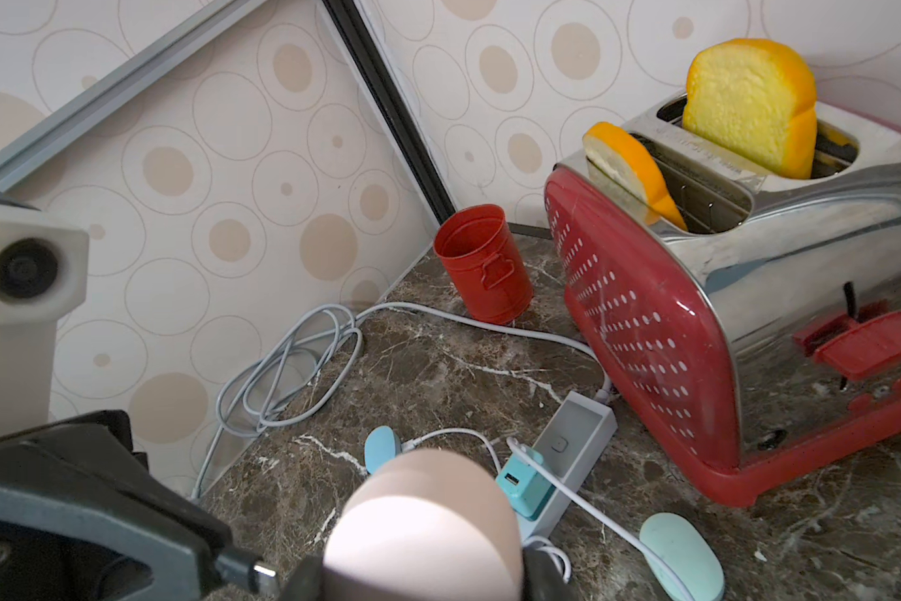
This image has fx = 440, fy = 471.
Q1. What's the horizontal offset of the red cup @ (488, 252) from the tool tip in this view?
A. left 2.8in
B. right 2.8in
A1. B.

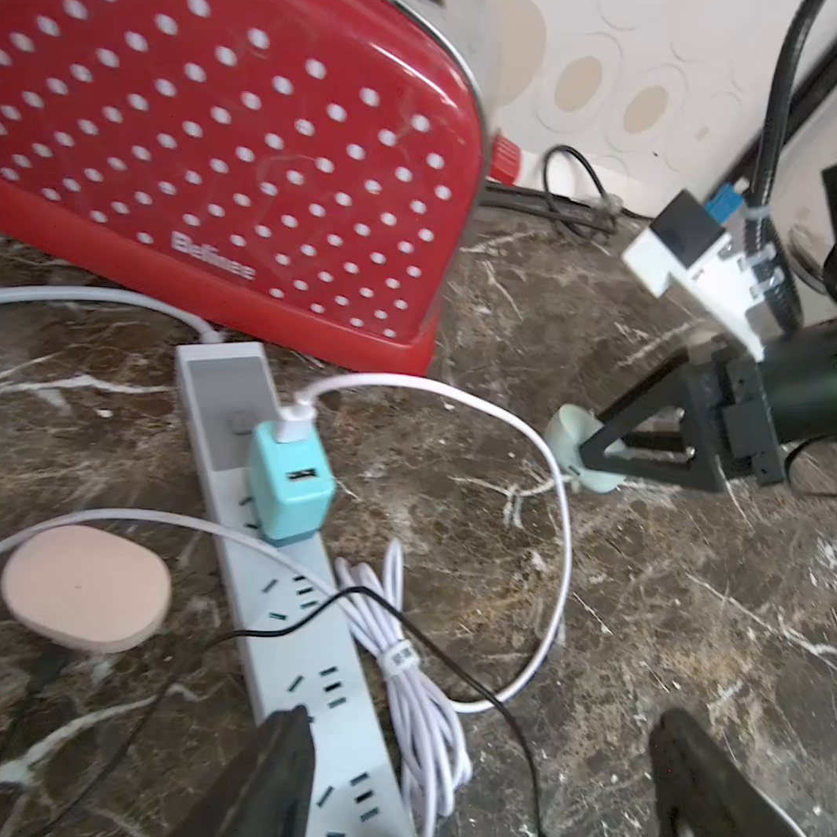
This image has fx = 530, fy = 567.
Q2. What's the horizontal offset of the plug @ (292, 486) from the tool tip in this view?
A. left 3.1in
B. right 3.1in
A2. A.

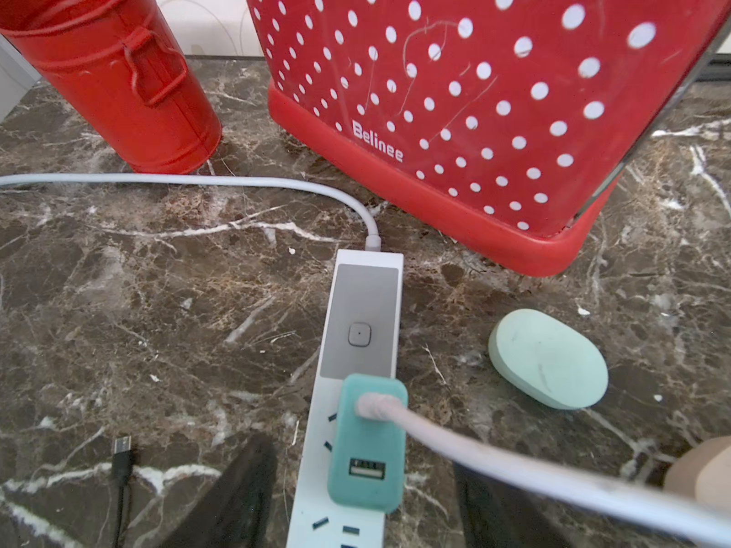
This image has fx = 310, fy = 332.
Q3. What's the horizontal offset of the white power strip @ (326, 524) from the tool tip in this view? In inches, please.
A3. left 0.7in

